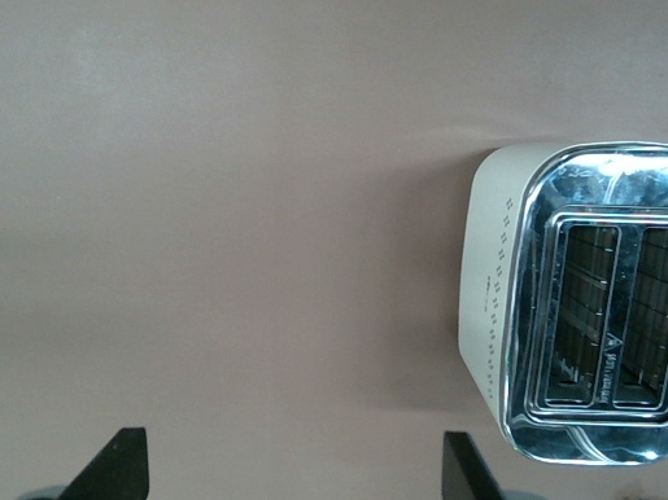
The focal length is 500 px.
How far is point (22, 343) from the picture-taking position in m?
0.568

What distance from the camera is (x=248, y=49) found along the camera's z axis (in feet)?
1.639

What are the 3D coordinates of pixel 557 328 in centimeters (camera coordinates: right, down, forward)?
(17.7, 6.2, 39.5)

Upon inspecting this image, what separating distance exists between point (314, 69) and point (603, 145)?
0.280 metres

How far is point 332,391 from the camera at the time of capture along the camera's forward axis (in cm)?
57.2

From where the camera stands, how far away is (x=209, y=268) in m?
0.546

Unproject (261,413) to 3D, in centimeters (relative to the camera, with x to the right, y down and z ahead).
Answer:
(-8.5, 19.1, 58.0)

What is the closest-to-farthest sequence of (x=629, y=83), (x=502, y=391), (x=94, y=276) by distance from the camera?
(x=502, y=391) < (x=629, y=83) < (x=94, y=276)

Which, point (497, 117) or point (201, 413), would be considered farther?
point (201, 413)

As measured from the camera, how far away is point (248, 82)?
50.6 cm

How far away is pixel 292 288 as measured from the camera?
54.8 centimetres

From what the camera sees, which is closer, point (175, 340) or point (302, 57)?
point (302, 57)

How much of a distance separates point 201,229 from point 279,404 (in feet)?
0.719

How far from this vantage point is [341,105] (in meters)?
0.509

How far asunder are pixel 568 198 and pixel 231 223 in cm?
33.1

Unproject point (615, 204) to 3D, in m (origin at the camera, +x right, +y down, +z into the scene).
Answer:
(0.194, -0.032, 0.344)

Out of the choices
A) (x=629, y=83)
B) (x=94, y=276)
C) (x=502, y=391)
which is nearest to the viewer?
(x=502, y=391)

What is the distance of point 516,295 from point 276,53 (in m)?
0.327

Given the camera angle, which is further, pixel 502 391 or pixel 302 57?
pixel 302 57

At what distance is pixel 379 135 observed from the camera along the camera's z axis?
1.686ft

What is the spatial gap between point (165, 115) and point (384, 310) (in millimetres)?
308

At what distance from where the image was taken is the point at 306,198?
52.8 cm

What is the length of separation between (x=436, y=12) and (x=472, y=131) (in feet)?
0.394
